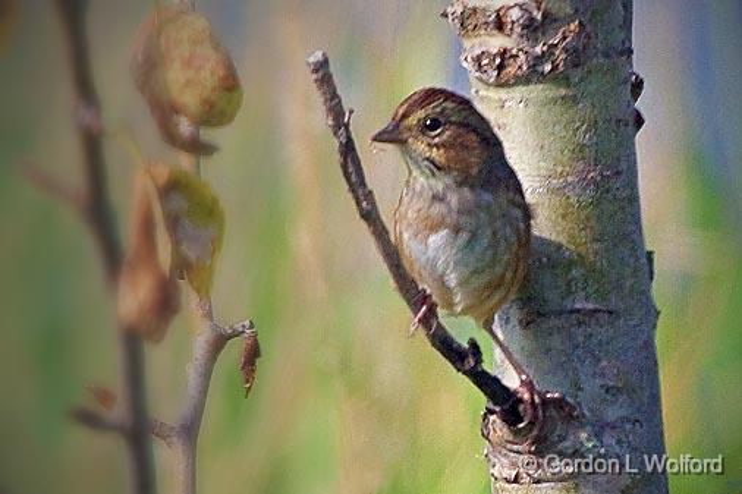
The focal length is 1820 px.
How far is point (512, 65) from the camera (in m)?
0.621
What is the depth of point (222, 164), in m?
0.629
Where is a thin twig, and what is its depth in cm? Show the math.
Location: (392, 254)
Edges: (307, 60), (509, 424)
Span in the image = √((509 - 307)² + (424 - 60)²) = 416 px
Physical span ≈ 13.5 cm
Distance from the camera = focal length · physical span / span in the image = 1820 · 13.5 / 416 = 59.1 cm
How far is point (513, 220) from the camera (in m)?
0.624
